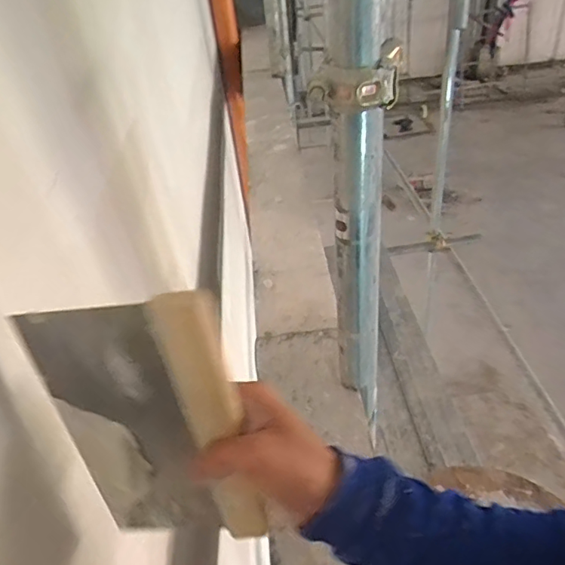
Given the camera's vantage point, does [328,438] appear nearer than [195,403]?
No

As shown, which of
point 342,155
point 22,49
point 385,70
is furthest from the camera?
point 342,155

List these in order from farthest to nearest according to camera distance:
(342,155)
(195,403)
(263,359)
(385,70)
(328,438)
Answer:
1. (263,359)
2. (328,438)
3. (342,155)
4. (385,70)
5. (195,403)

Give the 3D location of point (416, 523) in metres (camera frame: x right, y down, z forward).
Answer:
(0.083, 0.149, 0.311)

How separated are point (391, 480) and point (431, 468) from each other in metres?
1.28

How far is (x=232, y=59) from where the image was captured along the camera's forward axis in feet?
7.47

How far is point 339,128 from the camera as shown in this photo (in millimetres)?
491

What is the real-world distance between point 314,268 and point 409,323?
42.13 inches

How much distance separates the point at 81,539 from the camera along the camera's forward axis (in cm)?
37.7

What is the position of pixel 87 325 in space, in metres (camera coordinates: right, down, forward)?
(-0.109, 0.024, 0.280)

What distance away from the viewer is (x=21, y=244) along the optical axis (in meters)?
0.34

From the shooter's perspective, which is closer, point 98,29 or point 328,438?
point 98,29

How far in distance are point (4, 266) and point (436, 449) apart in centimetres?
145.3

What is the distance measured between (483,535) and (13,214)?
0.37 m

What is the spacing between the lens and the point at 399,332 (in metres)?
1.86

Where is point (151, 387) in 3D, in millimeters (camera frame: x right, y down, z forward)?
(-79, 63, 303)

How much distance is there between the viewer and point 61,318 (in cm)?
28.1

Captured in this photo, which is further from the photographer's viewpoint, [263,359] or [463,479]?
[463,479]

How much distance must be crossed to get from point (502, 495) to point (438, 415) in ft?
0.97

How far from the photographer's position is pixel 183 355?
27.8 centimetres

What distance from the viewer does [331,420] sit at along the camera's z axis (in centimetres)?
69.8

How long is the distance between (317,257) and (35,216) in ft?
2.21

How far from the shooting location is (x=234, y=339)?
1340 millimetres
